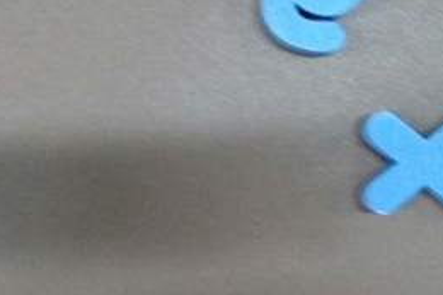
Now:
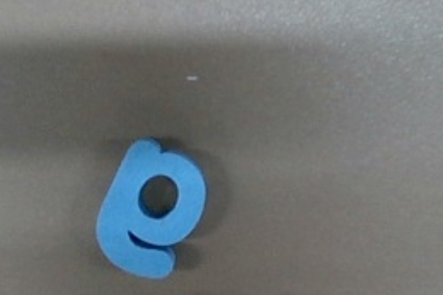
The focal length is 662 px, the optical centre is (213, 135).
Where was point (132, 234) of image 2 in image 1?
[297, 5]
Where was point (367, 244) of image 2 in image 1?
out of view
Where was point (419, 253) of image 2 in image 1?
out of view
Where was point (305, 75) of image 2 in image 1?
out of view
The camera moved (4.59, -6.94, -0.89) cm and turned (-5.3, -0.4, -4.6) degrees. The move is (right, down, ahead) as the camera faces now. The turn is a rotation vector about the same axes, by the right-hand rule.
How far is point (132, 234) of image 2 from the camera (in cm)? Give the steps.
Match in image 1: (297, 5)
Lens distortion: small
Corrected for the turn = (297, 5) rotated by (5.3, 0.4, 4.6) degrees = (317, -52)
Parallax in y = -52 - 234 = -286 px
Pixels from centre = -52 - 135 = -187 px
Depth = (focal length × move down - pixels from centre × move ahead) / parallax = (662 × (-6.94) - (-187) × (-0.89)) / (-286) = (-4594.28 - 166.43) / (-286) = -4760.71 / (-286) = 16.6 cm
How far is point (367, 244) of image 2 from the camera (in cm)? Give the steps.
Match in image 1: out of view, so can't triangulate
Depth ≈ 17.2 cm
